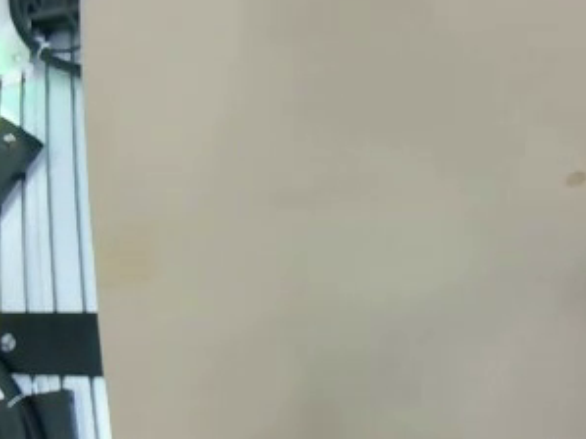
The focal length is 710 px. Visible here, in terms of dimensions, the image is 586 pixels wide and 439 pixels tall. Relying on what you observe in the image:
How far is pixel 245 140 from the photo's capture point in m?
0.526

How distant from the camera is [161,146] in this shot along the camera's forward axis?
53.2 cm

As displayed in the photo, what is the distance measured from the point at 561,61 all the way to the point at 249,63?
244 mm

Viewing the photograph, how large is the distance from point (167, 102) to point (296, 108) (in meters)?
0.102

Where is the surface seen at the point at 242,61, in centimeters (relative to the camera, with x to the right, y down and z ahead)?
(-4.0, -12.4, 54.9)

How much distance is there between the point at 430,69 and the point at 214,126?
0.555ft

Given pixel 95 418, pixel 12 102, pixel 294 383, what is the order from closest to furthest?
pixel 294 383
pixel 95 418
pixel 12 102

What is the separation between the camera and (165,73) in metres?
0.554

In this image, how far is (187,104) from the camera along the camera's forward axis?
0.542m

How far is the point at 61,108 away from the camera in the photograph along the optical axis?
729mm

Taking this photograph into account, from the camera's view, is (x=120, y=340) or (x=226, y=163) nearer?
(x=120, y=340)

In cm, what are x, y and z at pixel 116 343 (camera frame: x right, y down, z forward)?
(-12.4, 8.6, 48.5)

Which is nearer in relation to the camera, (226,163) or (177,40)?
(226,163)

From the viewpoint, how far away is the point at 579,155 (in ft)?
1.621

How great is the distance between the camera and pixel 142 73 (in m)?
0.556

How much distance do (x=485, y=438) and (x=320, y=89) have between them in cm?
27.9

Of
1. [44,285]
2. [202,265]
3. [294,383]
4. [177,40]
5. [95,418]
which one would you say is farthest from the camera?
[44,285]

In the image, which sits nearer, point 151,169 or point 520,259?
point 520,259

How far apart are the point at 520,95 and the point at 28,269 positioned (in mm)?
482

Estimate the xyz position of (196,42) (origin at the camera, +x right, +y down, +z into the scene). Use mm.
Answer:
(-77, -144, 560)

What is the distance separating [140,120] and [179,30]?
0.086 metres

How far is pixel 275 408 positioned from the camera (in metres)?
0.459

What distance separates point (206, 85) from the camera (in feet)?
1.789
